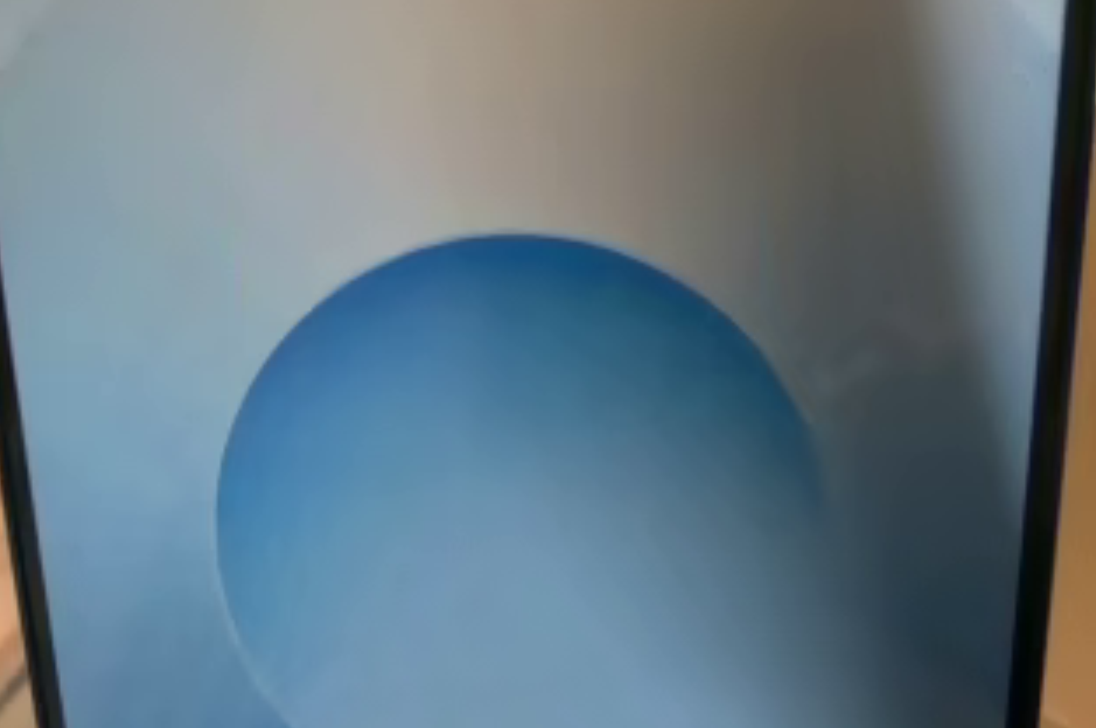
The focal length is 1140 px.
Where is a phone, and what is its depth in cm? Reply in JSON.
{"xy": [523, 183], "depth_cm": 7.2}
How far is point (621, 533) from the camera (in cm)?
7.8
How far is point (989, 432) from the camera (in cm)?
7.7
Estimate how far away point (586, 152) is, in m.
0.072
